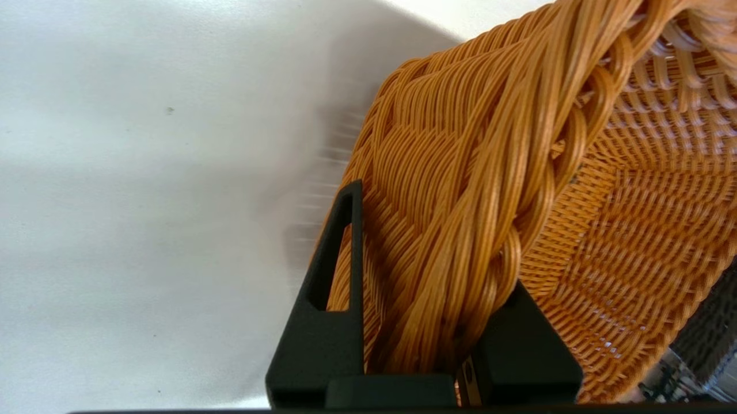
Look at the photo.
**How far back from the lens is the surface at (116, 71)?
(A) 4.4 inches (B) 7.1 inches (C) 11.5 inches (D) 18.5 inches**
(A) 4.4 inches

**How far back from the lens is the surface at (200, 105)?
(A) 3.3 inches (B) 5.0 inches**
(B) 5.0 inches

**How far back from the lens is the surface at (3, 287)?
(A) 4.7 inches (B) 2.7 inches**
(A) 4.7 inches

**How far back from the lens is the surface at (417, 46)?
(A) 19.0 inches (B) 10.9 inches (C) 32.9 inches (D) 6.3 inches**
(D) 6.3 inches

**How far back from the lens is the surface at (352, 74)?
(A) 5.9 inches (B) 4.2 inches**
(A) 5.9 inches

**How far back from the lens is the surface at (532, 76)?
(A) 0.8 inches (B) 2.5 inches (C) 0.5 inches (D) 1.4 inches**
(B) 2.5 inches

